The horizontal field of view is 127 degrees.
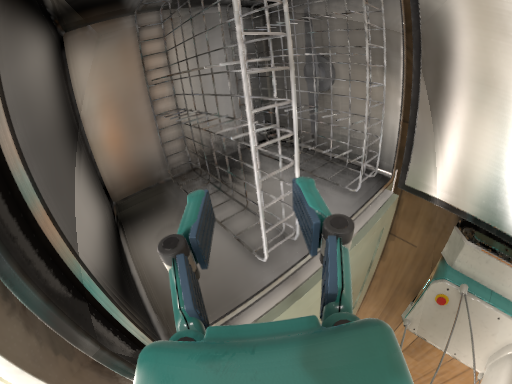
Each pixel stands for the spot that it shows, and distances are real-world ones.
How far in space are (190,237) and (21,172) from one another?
0.140m

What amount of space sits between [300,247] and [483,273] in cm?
55.8

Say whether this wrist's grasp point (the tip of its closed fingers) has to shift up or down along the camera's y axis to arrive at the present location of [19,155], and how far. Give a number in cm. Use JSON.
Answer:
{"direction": "up", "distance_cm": 3.7}

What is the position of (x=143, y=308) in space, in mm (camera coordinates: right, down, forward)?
(-179, 186, 305)

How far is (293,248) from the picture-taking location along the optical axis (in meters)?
0.421

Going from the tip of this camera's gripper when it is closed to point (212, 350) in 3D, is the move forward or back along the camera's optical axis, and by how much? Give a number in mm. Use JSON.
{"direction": "back", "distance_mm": 89}

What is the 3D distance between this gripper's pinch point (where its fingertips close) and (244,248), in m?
0.315

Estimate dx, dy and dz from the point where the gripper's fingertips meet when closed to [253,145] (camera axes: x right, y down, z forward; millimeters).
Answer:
(-1, -66, 133)

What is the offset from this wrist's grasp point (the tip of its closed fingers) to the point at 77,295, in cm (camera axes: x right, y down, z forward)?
(-16.2, 8.3, 1.6)

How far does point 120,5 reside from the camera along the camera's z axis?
35.9cm

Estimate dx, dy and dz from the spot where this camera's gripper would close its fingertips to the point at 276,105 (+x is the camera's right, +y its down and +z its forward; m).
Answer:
(0.027, -0.117, 0.132)

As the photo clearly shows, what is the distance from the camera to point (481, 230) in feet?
1.537

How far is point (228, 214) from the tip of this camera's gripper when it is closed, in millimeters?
404

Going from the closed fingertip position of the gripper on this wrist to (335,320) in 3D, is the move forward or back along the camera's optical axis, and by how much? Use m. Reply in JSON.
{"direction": "back", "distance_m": 0.075}

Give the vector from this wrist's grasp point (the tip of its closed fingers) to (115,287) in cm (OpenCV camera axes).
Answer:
(-16.3, 10.0, 8.4)

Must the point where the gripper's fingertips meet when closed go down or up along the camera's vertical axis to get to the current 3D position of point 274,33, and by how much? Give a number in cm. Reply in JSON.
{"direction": "up", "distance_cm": 19.6}

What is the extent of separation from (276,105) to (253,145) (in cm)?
5.8

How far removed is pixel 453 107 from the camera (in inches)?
13.90
